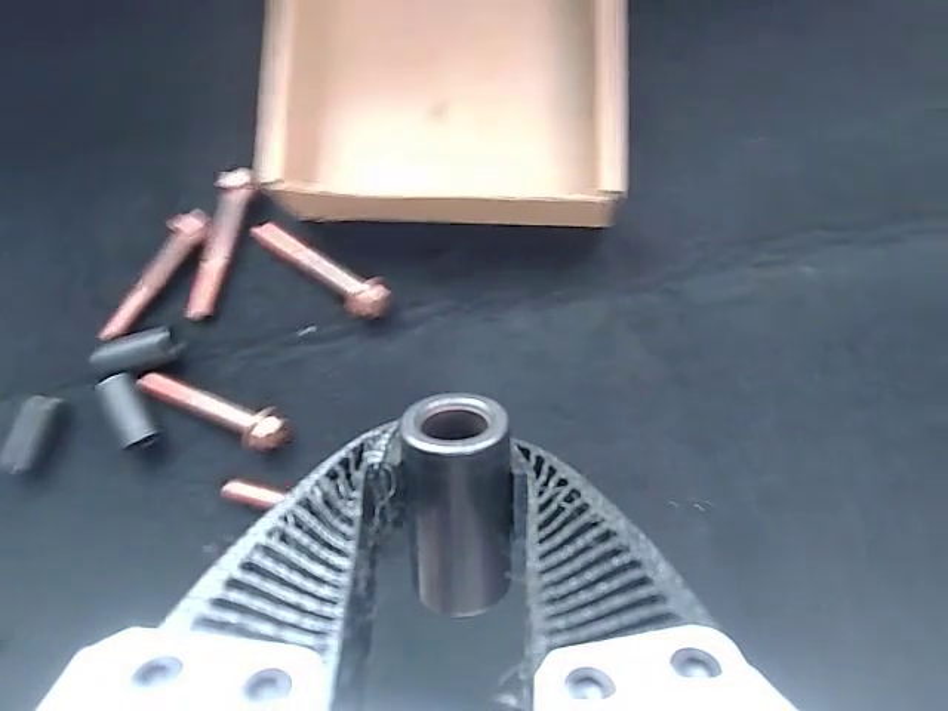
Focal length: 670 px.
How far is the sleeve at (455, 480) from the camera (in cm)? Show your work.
Real size ≈ 4.3 cm
Endpoints: (455, 394), (455, 615)
Apparent size = 615 − 394 = 221 px
Distance from the camera = focal length × real size / apparent size = 670 × 4.3 / 221 = 13.0 cm
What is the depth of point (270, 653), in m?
0.075
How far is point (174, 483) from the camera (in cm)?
31.9
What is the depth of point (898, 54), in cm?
32.3
